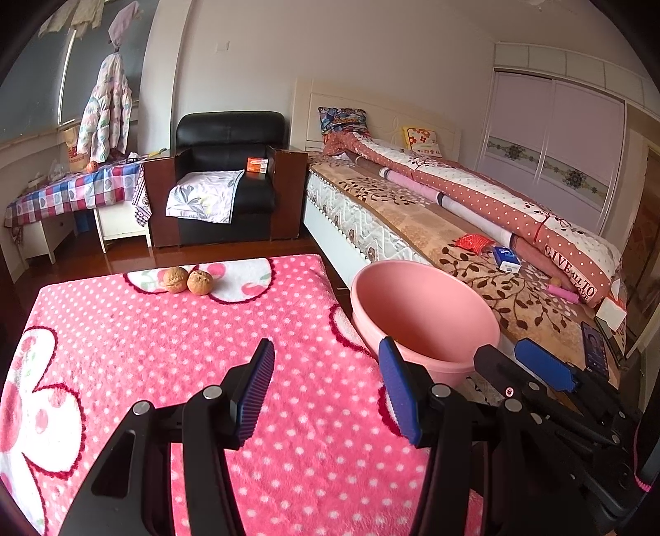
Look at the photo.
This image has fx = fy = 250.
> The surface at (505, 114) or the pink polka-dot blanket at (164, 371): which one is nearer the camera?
The pink polka-dot blanket at (164, 371).
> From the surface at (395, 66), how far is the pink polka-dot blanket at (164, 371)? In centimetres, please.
251.8 centimeters.
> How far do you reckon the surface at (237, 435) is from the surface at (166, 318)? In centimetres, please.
27.3 centimeters.
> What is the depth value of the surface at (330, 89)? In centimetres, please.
154.8 centimeters.
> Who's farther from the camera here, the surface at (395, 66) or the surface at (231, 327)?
The surface at (395, 66).
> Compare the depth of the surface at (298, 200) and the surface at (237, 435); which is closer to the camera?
The surface at (237, 435).
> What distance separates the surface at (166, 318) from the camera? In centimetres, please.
27.2 centimeters.
